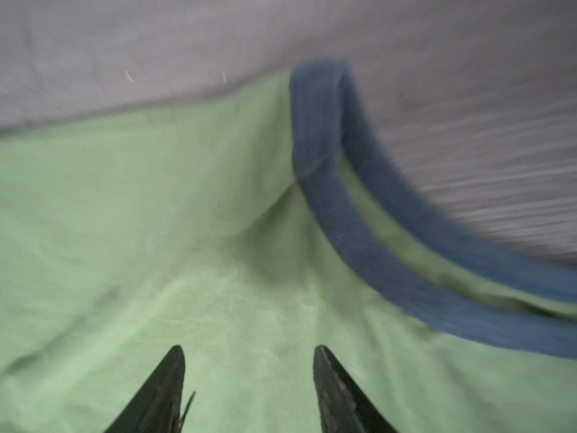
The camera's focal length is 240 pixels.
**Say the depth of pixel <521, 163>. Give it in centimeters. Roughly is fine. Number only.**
11

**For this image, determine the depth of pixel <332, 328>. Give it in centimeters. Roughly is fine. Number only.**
13

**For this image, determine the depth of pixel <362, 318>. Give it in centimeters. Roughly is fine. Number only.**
13

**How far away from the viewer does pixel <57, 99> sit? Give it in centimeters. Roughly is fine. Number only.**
12

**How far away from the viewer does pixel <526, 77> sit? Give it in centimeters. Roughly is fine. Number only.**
11

